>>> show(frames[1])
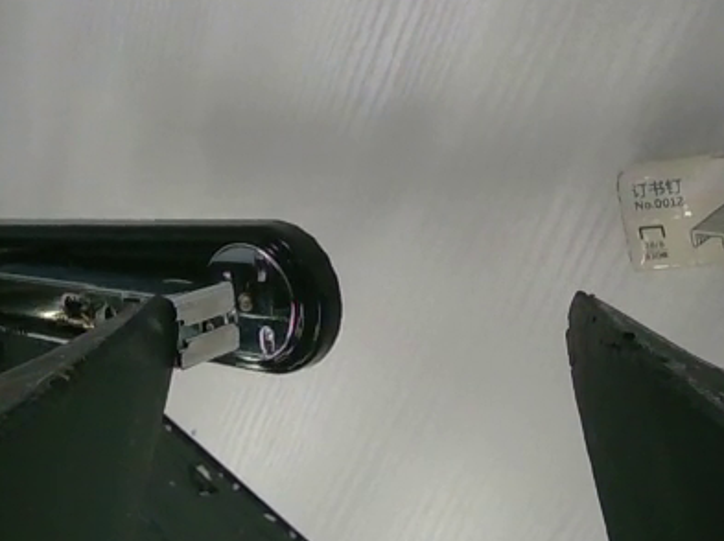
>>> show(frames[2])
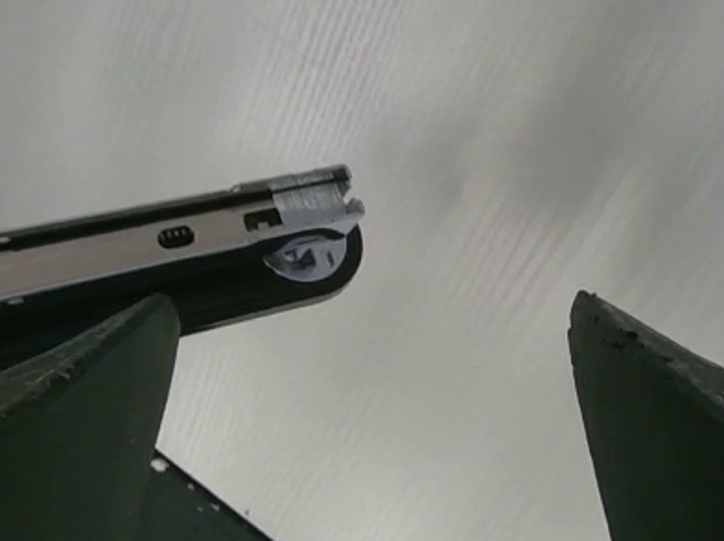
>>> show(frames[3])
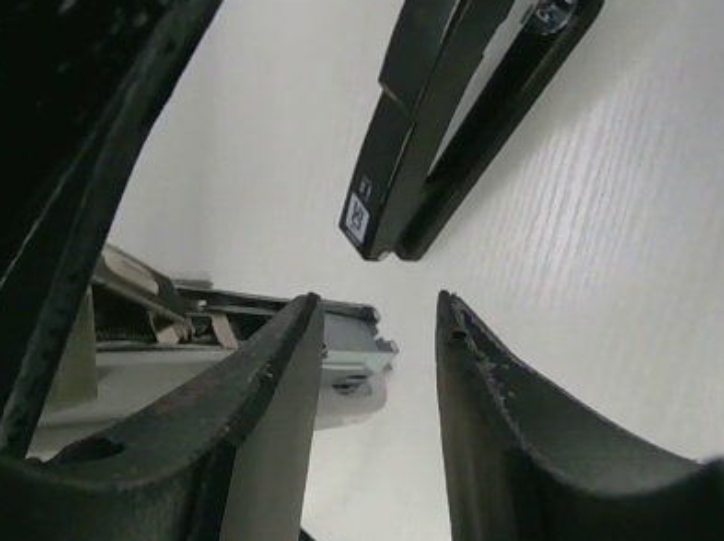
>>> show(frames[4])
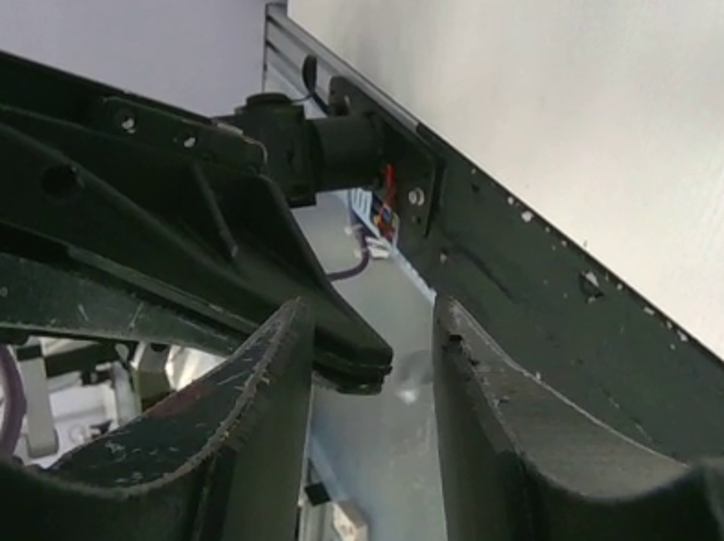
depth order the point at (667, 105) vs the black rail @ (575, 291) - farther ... black rail @ (575, 291)
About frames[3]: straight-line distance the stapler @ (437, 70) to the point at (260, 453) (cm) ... 18
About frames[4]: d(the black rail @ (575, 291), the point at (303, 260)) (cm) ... 27
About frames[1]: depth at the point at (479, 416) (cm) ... 27
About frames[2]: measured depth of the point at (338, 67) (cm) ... 27
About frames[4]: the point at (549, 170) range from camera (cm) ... 43
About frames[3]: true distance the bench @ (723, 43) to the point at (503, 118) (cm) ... 9
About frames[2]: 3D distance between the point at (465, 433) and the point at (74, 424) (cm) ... 21
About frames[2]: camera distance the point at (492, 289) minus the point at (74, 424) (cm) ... 16
